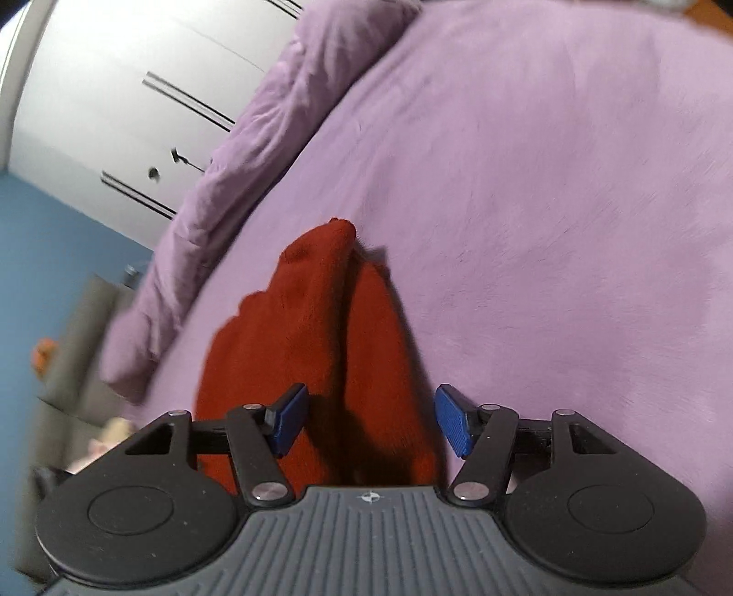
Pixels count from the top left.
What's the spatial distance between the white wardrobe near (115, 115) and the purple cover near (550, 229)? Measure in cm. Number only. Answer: 249.6
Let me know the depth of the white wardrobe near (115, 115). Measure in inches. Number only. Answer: 57.8
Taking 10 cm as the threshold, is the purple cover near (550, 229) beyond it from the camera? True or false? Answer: True
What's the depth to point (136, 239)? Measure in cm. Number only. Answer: 220.3
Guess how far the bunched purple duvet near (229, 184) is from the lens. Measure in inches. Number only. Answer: 26.6
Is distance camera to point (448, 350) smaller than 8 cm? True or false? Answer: False
